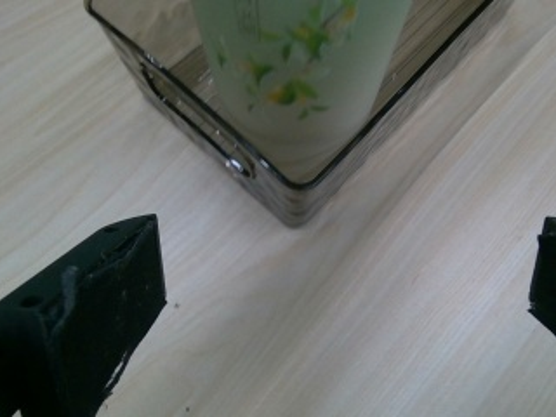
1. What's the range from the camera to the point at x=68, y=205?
Somewhere near 24.7 cm.
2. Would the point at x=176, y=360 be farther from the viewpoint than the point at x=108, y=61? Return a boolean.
False
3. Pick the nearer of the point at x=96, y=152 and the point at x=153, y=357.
The point at x=153, y=357 is closer to the camera.
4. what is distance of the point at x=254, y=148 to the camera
The camera is 17.4 cm from the point at x=254, y=148.
